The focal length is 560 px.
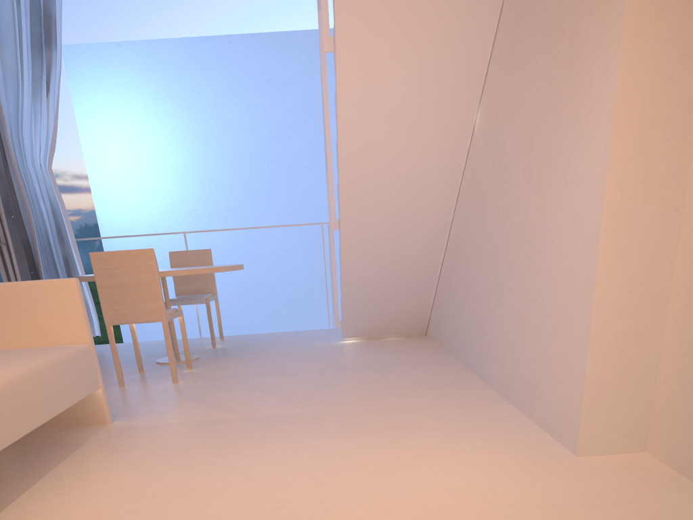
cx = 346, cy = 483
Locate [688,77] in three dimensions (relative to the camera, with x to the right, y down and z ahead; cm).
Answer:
(48, -57, 79)

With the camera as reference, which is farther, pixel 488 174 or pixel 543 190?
pixel 488 174

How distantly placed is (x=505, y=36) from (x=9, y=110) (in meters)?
2.13

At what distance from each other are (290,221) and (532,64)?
778 cm

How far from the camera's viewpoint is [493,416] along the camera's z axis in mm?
1270

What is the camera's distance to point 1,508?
95cm

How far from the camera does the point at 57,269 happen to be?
8.44 feet

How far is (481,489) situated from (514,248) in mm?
660

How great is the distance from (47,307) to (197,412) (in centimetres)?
41

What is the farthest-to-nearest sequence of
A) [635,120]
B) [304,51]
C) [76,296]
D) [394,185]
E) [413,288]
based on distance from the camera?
[304,51] → [413,288] → [394,185] → [76,296] → [635,120]

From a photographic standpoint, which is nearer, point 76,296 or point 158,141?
point 76,296

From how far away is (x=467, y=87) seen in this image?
4.52ft

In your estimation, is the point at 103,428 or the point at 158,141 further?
the point at 158,141

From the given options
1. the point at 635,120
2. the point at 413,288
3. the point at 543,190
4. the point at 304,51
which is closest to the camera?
the point at 635,120

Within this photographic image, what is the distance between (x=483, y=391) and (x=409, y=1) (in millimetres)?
865

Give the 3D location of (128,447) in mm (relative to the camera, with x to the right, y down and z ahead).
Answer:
(-480, -81, 1225)

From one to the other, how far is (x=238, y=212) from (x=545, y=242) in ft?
26.4

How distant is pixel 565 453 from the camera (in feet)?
3.36

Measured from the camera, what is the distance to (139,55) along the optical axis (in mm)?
7303

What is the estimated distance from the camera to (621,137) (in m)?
0.81

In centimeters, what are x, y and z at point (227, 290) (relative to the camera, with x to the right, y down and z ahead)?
(-181, -294, 847)

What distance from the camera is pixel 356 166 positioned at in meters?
1.58

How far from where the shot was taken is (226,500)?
3.04ft
